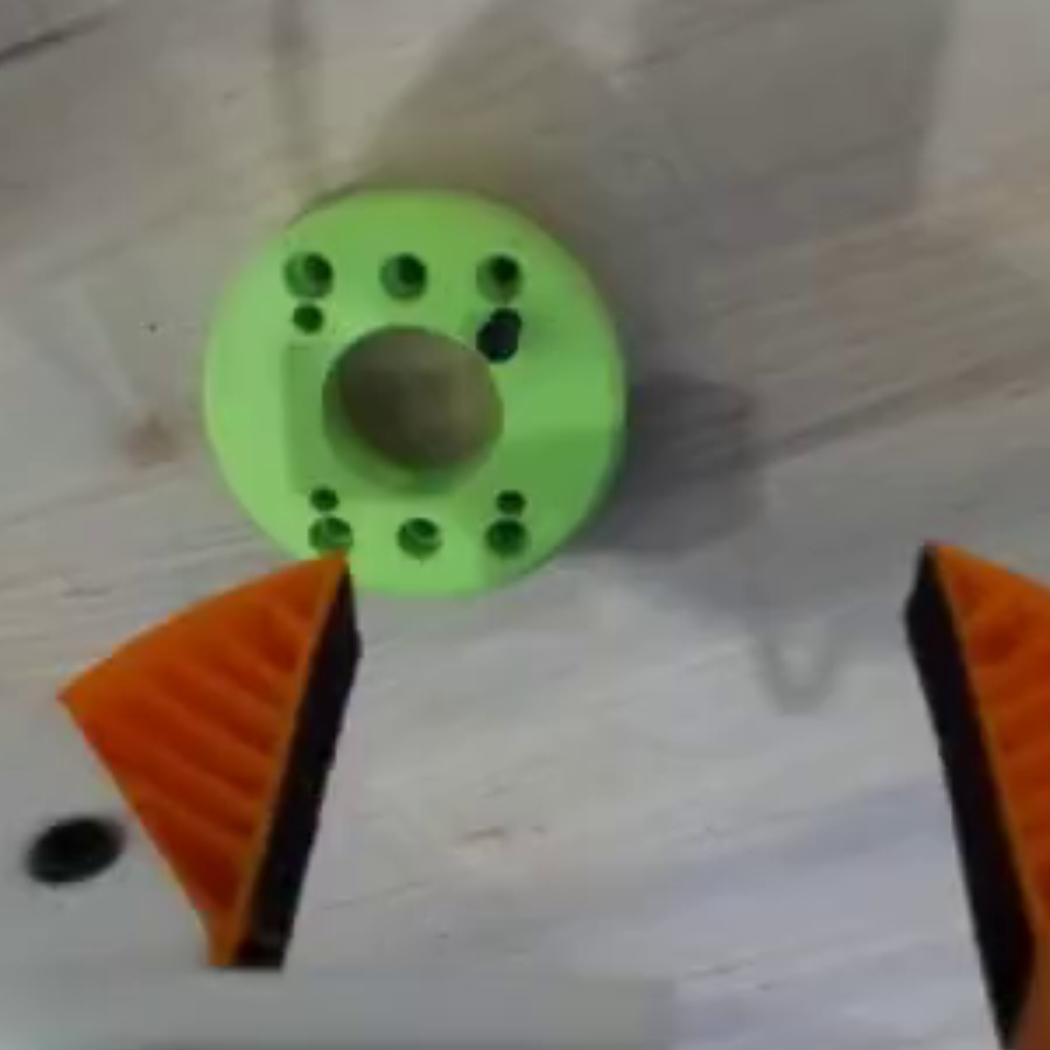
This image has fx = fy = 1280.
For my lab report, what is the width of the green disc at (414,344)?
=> The green disc at (414,344) is approximately 8.7 centimeters in width.
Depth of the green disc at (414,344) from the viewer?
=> The distance from the camera to the green disc at (414,344) is 27.8 centimeters.
